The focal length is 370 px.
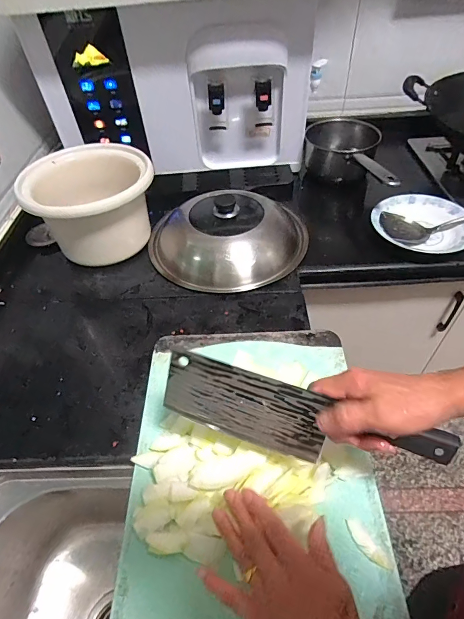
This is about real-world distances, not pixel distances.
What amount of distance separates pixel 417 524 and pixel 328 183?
1.012m

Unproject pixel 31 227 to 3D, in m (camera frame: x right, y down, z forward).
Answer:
(-0.428, -0.175, 0.784)

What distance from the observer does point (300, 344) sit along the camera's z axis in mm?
579

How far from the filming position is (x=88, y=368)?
23.14 inches

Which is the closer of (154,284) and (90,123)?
(154,284)

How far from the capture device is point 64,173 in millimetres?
744

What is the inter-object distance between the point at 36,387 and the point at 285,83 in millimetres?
765

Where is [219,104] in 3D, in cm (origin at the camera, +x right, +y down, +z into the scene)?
(-2.6, -42.4, 75.8)

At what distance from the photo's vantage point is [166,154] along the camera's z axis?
0.884 metres

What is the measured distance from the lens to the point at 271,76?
2.486 feet

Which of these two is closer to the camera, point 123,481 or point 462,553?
point 123,481

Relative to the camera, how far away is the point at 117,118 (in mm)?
813

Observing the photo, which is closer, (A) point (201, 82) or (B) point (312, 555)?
(B) point (312, 555)

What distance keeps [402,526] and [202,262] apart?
999 mm

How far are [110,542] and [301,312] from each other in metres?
0.488

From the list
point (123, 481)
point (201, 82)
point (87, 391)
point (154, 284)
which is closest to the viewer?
point (123, 481)

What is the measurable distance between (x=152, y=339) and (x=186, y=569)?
0.331m

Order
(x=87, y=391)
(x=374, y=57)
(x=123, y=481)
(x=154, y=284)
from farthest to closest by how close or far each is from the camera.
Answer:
(x=374, y=57) > (x=154, y=284) > (x=87, y=391) > (x=123, y=481)

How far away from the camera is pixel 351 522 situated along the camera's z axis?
415 millimetres

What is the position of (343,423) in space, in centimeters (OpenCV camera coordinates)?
(9.9, 10.1, 32.5)

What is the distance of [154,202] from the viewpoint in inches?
33.67

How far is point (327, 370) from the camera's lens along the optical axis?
0.551 m

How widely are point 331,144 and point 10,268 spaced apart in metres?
0.805
